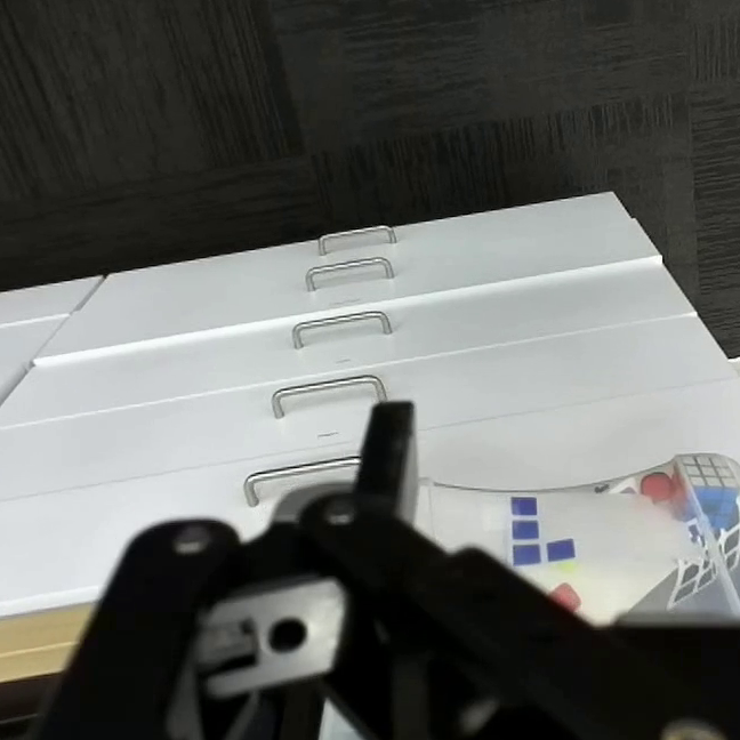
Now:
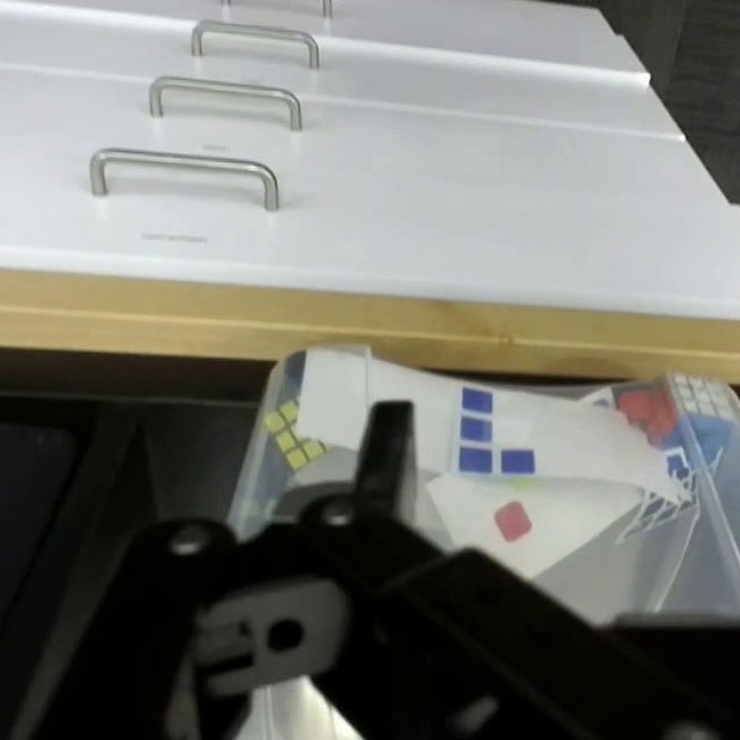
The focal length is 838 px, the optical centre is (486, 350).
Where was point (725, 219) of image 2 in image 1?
[733, 395]
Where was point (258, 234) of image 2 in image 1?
hidden
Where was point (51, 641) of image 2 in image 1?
out of view
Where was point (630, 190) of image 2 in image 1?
[652, 385]
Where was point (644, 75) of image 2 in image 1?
[656, 256]
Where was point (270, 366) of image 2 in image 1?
hidden
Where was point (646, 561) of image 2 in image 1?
hidden
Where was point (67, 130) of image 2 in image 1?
[221, 451]
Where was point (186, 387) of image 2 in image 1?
hidden
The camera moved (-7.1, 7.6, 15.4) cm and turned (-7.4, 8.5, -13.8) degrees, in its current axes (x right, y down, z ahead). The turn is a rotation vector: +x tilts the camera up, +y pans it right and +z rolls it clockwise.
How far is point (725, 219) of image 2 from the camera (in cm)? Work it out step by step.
Same point in image 1: (733, 395)
Lens distortion: small
Corrected for the turn = (733, 395) rotated by (7.4, -8.5, 13.8) degrees = (599, 329)
Parallax in x = 599 - 725 = -126 px
Pixels from centre = 599 - 486 = 113 px
Depth = (focal length * move right - pixels from centre * move ahead) / parallax = (838 * (-7.1) - 113 * 15.4) / (-126) = (-5949.8 - 1740.2) / (-126) = -7690 / (-126) = 61.0 cm
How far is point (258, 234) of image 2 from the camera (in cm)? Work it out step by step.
Same point in image 1: hidden, so can't triangulate
Depth by eye ≈ 50.4 cm
